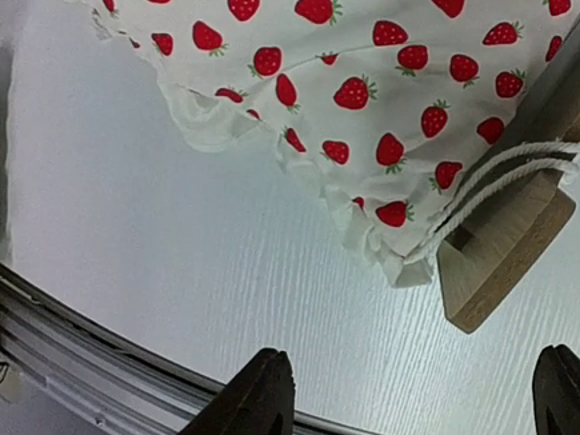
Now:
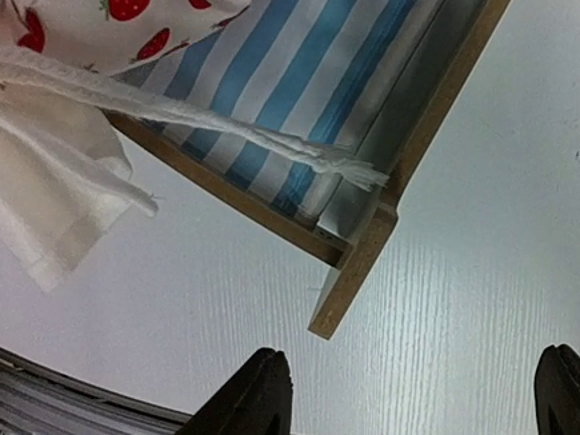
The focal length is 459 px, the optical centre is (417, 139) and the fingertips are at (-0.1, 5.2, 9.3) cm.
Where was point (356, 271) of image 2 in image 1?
[523, 258]
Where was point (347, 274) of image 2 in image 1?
[512, 259]
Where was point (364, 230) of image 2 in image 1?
[534, 213]
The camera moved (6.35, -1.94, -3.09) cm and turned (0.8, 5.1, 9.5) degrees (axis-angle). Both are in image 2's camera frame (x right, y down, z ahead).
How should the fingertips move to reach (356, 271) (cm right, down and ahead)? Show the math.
In image 1: (523, 258)
Lens distortion: small
With the camera's turn undone = (523, 258) rotated by (-0.8, -5.1, -9.5) degrees = (499, 247)
Parallax in x = 499 − 356 = 143 px
Pixels from centre = 499 − 417 = 82 px
Depth = (focal length × move right − pixels from centre × move ahead) ÷ parallax = (459 × 6.35 − 82 × (-3.09)) ÷ 143 = (2914.65 − (-253.38)) ÷ 143 = 3168.03 ÷ 143 = 22.2 cm
Right of the camera ≈ -3.0 cm
Down from the camera ≈ 6.6 cm
From the fingertips = (right, down, depth) − fingertips = (-3.0, 6.6, 22.2) − (-0.1, 5.2, 9.3) = (-2.9, 1.4, 12.9) cm
If I closed now, would that point be between the fingertips? no
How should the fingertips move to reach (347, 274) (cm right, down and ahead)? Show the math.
In image 1: (512, 259)
Lens distortion: small
With the camera's turn undone = (512, 259) rotated by (-0.8, -5.1, -9.5) degrees = (489, 250)
Parallax in x = 489 − 347 = 142 px
Pixels from centre = 489 − 417 = 72 px
Depth = (focal length × move right − pixels from centre × move ahead) ÷ parallax = (459 × 6.35 − 72 × (-3.09)) ÷ 142 = (2914.65 − (-222.48)) ÷ 142 = 3137.13 ÷ 142 = 22.1 cm
Right of the camera ≈ -3.5 cm
Down from the camera ≈ 6.7 cm
From the fingertips = (right, down, depth) − fingertips = (-3.5, 6.7, 22.1) − (-0.1, 5.2, 9.3) = (-3.4, 1.5, 12.8) cm
If I closed now, would that point be between the fingertips? no
